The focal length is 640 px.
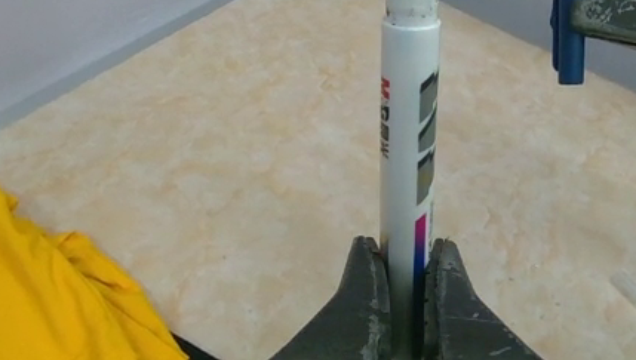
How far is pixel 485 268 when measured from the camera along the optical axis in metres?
0.53

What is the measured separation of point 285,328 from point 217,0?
46.5 centimetres

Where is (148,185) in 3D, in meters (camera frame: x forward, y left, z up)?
(0.574, 0.141, -0.005)

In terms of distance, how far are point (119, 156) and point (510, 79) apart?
421 mm

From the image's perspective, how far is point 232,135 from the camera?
0.62 metres

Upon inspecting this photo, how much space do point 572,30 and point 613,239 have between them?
1.205 feet

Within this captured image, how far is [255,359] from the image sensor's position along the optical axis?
46.9cm

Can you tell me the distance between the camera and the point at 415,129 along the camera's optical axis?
4.28 inches

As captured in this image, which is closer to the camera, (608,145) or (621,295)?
(621,295)

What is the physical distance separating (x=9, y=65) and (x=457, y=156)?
0.43m

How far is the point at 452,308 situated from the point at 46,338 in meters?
0.39

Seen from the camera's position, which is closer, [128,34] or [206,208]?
[206,208]

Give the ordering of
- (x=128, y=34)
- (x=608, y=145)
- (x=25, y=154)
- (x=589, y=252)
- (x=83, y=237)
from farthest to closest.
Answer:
1. (x=128, y=34)
2. (x=608, y=145)
3. (x=25, y=154)
4. (x=589, y=252)
5. (x=83, y=237)

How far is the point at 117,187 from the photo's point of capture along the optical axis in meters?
0.57

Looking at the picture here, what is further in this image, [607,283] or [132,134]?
[132,134]

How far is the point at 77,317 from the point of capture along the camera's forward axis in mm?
437

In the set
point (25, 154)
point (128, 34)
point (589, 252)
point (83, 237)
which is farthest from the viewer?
point (128, 34)

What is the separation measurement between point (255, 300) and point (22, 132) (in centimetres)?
27.2

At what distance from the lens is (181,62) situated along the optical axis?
693 millimetres

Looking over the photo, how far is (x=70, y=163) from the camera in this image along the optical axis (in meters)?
0.59

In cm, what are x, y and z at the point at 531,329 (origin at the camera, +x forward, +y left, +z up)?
(49.2, -17.0, -11.9)

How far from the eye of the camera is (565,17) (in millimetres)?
256

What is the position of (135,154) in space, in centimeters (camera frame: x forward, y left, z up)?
(59.9, 15.9, 2.3)
